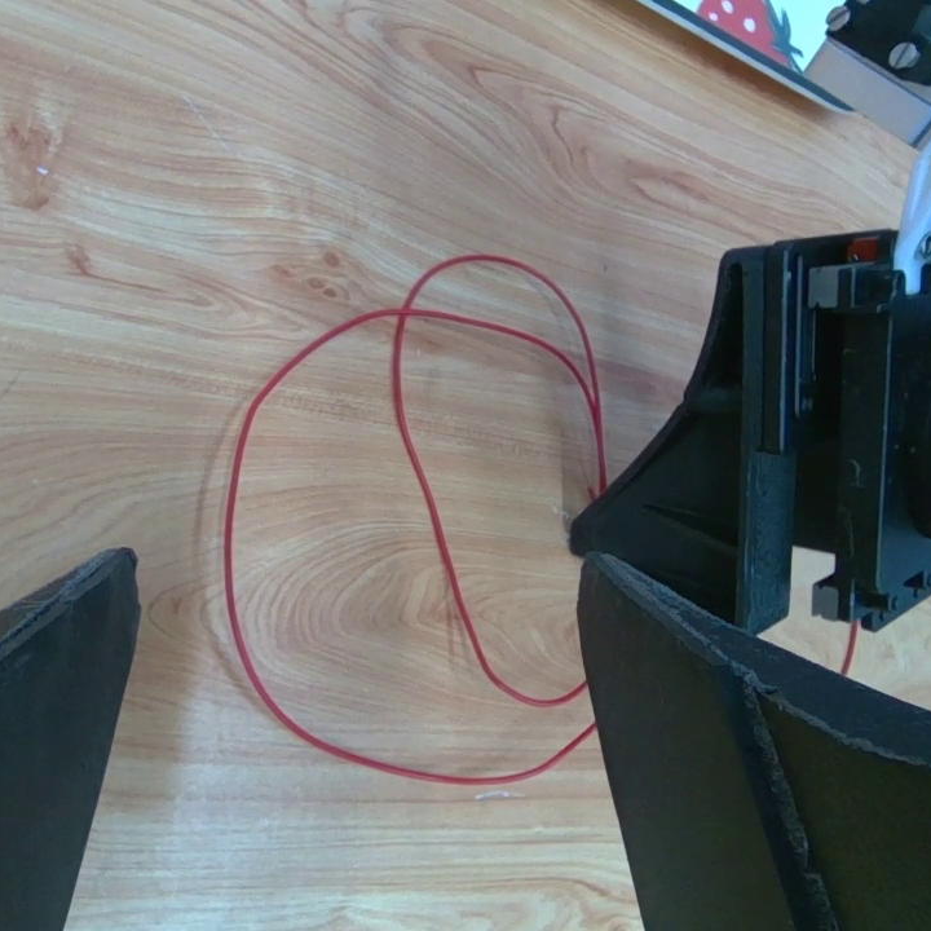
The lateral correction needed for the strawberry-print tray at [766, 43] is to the right.
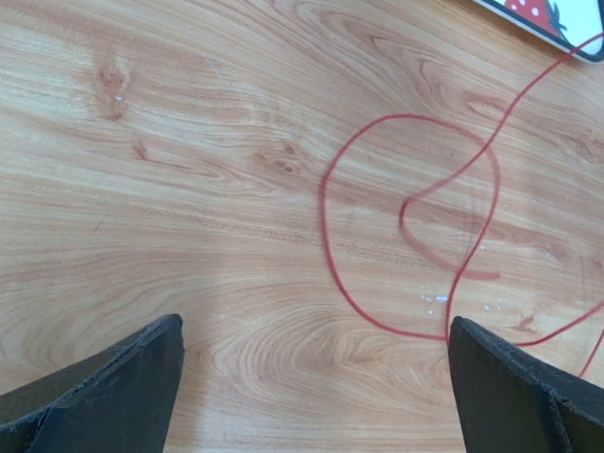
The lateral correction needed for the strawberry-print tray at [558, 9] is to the right.
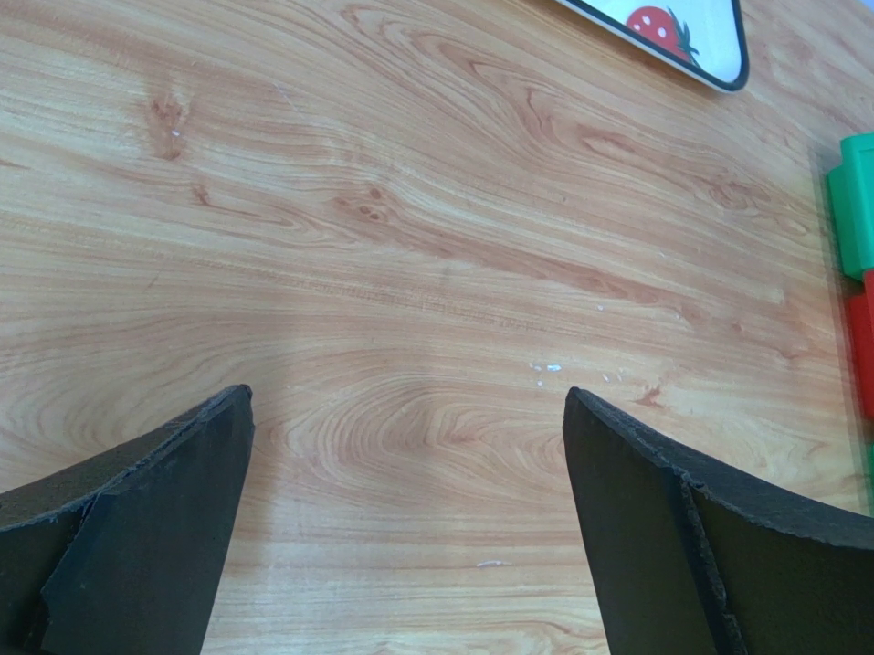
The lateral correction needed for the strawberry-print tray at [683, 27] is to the right.
